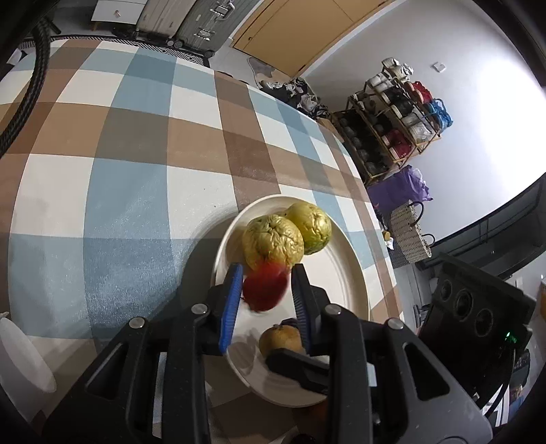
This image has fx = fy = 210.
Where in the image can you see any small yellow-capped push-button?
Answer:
not visible
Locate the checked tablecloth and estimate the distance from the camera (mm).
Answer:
(136, 153), 155 mm
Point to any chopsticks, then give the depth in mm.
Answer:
no chopsticks in view
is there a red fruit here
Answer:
yes
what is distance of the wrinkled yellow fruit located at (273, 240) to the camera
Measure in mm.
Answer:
147
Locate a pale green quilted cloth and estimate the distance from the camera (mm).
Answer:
no pale green quilted cloth in view
